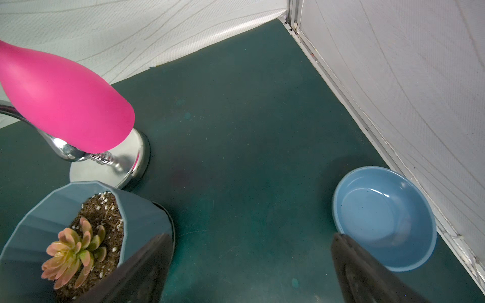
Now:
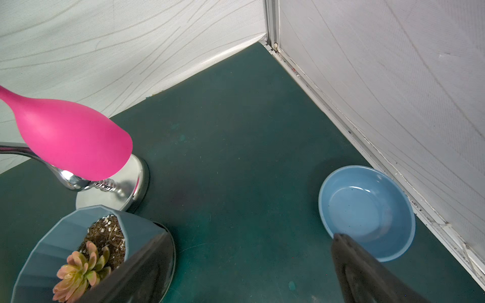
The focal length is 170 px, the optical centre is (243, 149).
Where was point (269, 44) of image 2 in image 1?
[288, 23]
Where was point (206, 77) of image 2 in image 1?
[217, 52]
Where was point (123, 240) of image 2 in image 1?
[120, 220]
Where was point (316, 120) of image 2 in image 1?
[335, 113]
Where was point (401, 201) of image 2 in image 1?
[422, 209]
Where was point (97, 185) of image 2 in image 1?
[93, 157]
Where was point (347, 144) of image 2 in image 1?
[366, 142]
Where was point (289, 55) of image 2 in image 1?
[309, 38]
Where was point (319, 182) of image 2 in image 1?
[335, 180]
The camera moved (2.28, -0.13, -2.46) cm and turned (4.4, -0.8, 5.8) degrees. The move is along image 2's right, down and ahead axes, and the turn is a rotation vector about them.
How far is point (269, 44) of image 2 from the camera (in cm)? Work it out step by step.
Match in image 1: (288, 23)
Lens distortion: small, but non-square pixels can throw off triangulation
Estimated depth ≈ 51.7 cm
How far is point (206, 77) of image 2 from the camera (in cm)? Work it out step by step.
Match in image 1: (217, 52)
Lens distortion: small, but non-square pixels can throw off triangulation
Estimated depth ≈ 47.9 cm
